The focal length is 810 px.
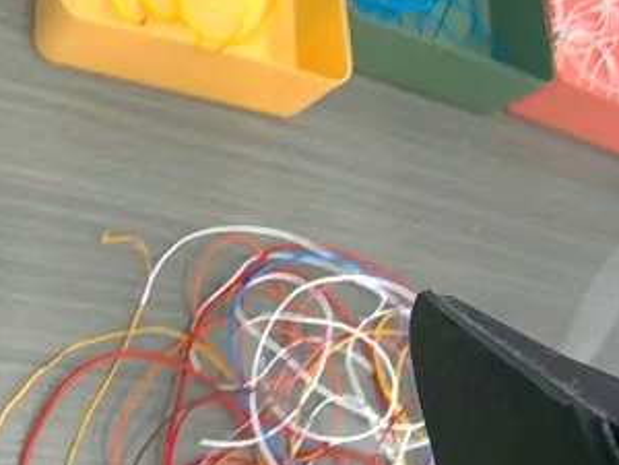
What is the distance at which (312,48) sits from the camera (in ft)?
1.725

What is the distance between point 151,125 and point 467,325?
0.371 meters

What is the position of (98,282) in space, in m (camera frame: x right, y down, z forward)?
(-0.114, 0.027, 0.426)

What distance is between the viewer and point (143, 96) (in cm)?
47.4

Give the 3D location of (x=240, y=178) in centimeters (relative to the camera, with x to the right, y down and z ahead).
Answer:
(-4.3, -3.3, 49.6)

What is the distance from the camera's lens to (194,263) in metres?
0.462

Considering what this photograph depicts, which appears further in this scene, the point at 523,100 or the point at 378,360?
the point at 523,100

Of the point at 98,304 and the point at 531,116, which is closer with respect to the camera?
the point at 98,304

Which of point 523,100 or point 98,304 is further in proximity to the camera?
point 523,100

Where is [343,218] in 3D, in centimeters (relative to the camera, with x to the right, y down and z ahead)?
(2.1, -0.9, 53.2)

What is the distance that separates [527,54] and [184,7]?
0.885 feet

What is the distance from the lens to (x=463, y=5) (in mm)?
659

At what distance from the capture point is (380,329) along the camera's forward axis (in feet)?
1.709

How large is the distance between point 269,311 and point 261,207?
64 millimetres

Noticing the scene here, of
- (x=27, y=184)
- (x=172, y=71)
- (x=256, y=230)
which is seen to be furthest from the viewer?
(x=256, y=230)

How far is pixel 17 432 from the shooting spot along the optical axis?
0.381 m

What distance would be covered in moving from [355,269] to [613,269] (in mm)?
253

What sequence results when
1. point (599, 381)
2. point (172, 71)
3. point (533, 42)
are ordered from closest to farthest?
point (599, 381)
point (172, 71)
point (533, 42)

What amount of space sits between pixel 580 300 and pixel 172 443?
0.354 metres

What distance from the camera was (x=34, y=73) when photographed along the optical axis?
0.438m

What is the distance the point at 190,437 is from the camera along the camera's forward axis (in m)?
0.430

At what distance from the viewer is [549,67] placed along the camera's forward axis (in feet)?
1.981

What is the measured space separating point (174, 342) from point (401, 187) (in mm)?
206
